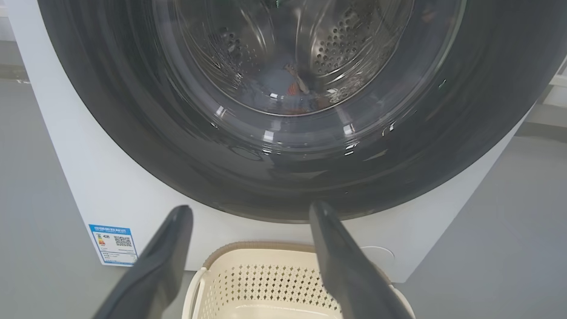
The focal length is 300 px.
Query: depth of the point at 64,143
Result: 34 cm
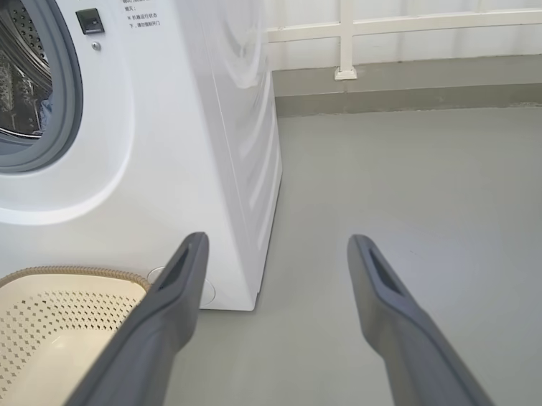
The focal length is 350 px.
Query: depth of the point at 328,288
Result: 58 cm
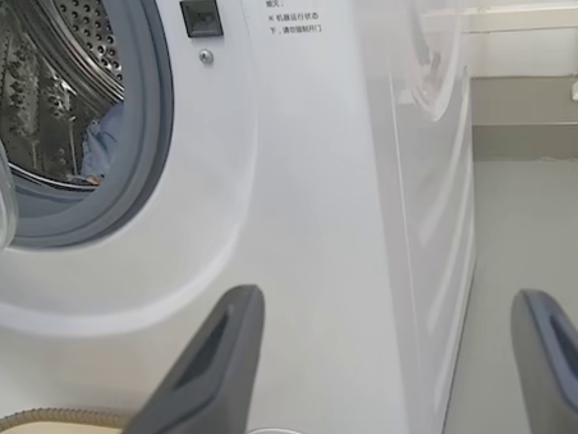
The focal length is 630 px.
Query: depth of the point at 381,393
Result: 44 cm
